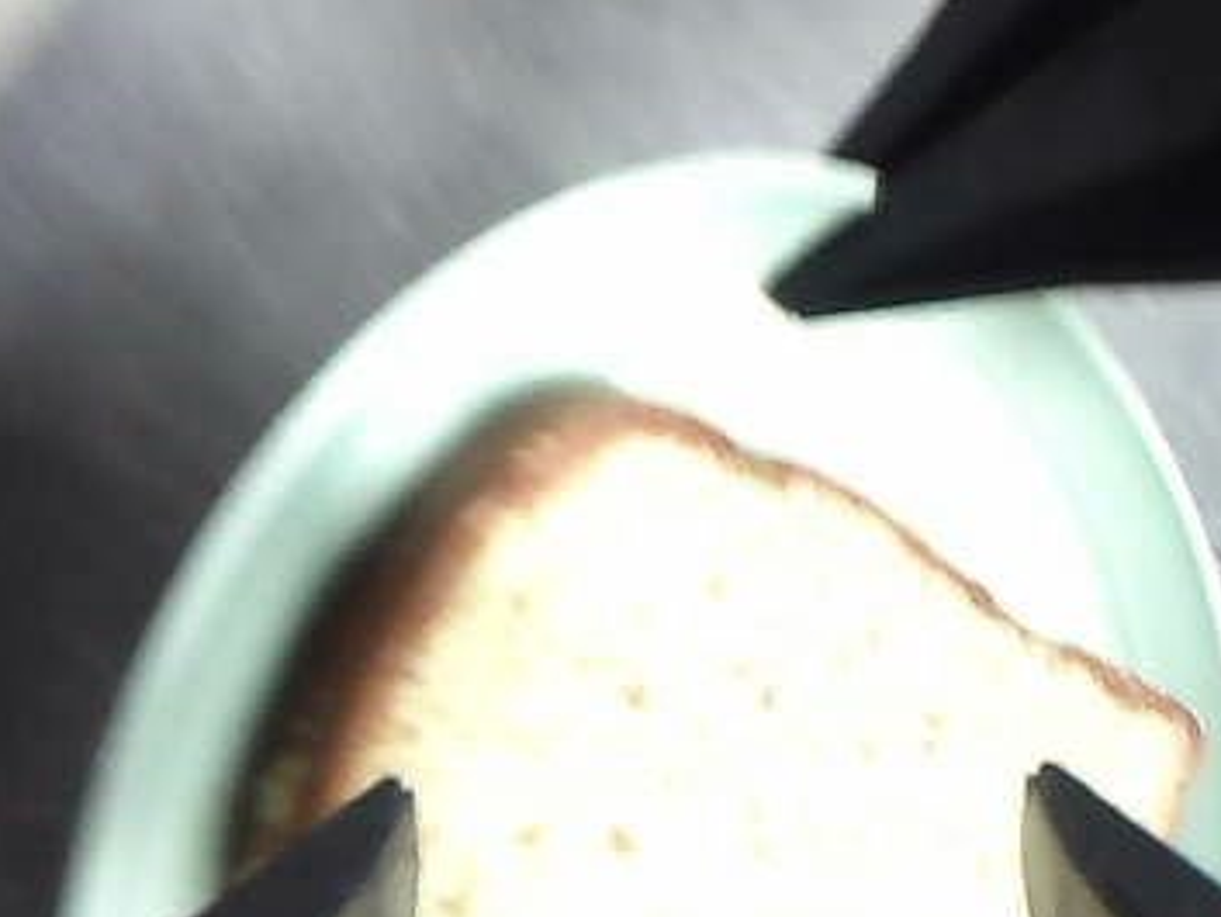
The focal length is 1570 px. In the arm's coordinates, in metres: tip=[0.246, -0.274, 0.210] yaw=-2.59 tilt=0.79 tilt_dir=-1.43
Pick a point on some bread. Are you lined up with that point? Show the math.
Bread: pixel (731, 884)
Spot straight below the gripper: (541, 874)
Gap right in the image ≈ 0.024 m
Gap up in the image ≈ -0.001 m
Image right, in the arm's axes = (cos(yaw), sin(yaw)) = (cos(-2.59), sin(-2.59)) = (-0.852, -0.524)
Image up, in the arm's axes = (-sin(yaw), cos(yaw)) = (0.524, -0.852)
Move = gap right × image right + gap up × image up = 0.024 × (-0.852, -0.524) + (-0.001) × (0.524, -0.852) = (-0.021, -0.012) m
Goal = tip + move = (0.246, -0.274) + (-0.021, -0.012) = (0.225, -0.286) m
Length of the move = √((-0.021)² + (-0.012)²) = 0.024 m
Lined up (within 0.02 m)? 0.024 ≥ 0.02, so no
